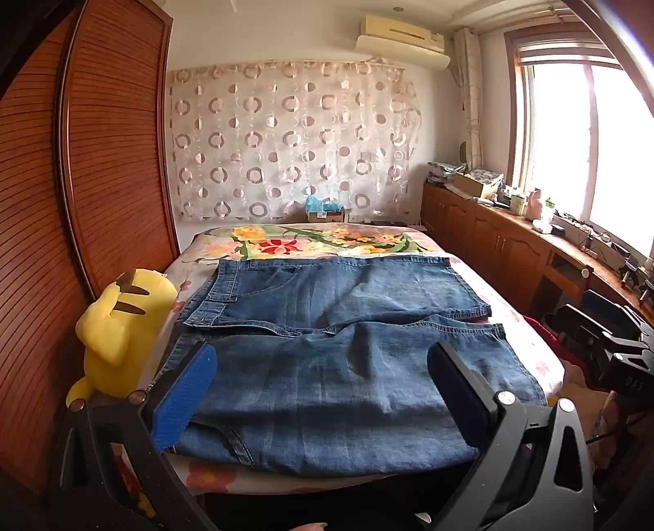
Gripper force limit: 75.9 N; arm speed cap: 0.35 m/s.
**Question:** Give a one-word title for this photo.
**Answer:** Bedroom

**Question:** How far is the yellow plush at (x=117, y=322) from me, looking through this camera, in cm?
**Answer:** ~43.9 centimetres

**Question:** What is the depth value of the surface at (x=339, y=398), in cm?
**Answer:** ~23.6 centimetres

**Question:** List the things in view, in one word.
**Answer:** jeans, bed, plush, window, curtain, cabinets, gripper

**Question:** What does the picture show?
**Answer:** A pair of blue denim jeans lies on a flower-print bed in a bedroom, with a yellow plush toy on the left and black gripper jaws in front.

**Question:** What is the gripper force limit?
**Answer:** 75.9 N

